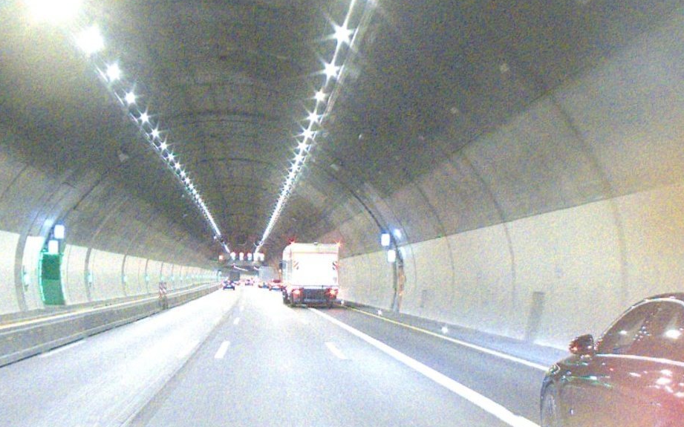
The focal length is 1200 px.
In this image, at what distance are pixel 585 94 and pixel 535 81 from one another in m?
2.10

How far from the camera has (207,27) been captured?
109ft

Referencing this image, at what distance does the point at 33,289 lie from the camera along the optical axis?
169 feet

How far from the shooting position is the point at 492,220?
3454 cm

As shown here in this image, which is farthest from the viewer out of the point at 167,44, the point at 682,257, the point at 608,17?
the point at 167,44

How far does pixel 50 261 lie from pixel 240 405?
154 feet

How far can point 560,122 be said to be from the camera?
23705 mm

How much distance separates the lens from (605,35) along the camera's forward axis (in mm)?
18825

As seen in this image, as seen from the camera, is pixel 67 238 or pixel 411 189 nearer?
pixel 411 189

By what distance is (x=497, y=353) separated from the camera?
87.8 feet

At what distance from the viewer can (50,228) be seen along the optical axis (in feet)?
176

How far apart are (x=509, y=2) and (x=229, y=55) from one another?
683 inches

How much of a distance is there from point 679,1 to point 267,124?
121 feet

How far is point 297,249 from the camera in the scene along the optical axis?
211ft

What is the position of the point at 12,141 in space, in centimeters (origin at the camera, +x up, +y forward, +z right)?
(219, 3802, -1049)

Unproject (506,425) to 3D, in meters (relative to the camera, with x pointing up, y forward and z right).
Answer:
(-2.21, 13.05, 1.80)

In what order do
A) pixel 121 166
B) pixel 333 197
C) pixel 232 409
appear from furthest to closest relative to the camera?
pixel 333 197
pixel 121 166
pixel 232 409

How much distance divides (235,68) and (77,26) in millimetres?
9602

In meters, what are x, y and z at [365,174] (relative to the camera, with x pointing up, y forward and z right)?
(1.56, 51.12, 1.00)

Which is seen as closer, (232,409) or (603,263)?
(232,409)

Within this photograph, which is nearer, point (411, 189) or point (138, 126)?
point (411, 189)

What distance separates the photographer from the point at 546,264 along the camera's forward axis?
2947 centimetres

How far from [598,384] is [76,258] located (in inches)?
2251
